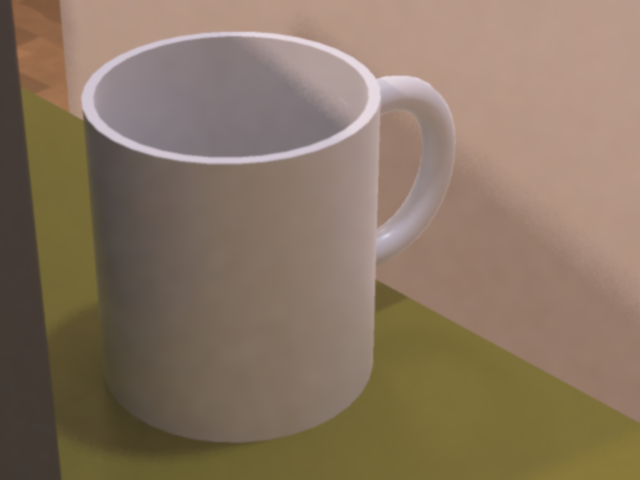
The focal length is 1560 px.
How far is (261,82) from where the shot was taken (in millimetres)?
440

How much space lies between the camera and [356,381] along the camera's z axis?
1.403 ft

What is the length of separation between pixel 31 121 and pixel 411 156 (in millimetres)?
267

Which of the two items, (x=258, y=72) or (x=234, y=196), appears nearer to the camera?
(x=234, y=196)

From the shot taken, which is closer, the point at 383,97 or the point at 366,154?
the point at 366,154

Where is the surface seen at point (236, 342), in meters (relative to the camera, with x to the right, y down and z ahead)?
(-0.021, 0.026, 0.397)

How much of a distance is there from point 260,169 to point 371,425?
0.09m

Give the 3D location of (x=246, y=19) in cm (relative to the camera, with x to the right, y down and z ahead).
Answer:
(-4.0, -12.0, 84.8)

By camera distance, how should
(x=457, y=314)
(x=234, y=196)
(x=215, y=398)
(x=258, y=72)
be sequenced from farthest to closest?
(x=457, y=314) → (x=258, y=72) → (x=215, y=398) → (x=234, y=196)

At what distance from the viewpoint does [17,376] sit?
0.30 m

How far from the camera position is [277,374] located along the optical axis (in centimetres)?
40.5

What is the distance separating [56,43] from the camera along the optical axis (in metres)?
2.51

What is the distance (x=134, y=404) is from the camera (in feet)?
1.38

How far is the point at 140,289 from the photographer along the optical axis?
1.304 ft

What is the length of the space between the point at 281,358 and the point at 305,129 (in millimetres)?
74

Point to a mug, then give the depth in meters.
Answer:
[246, 240], 0.382 meters

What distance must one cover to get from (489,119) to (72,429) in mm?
371

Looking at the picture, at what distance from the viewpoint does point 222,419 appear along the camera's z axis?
0.41 m
